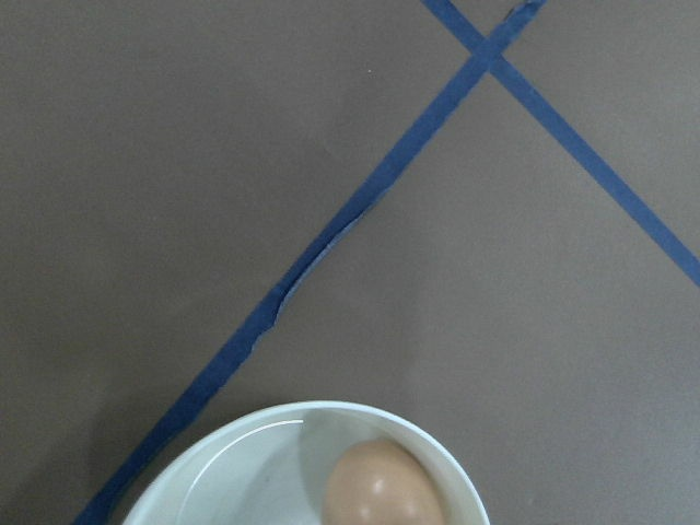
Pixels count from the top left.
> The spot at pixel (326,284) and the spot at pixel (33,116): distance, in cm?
12.1 cm
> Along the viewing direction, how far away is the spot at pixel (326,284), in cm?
20.2 cm
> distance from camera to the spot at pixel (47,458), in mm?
176 mm
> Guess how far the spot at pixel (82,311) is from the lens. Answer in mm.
180 mm
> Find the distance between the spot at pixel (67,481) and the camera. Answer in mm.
178 mm
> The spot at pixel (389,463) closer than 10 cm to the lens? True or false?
false
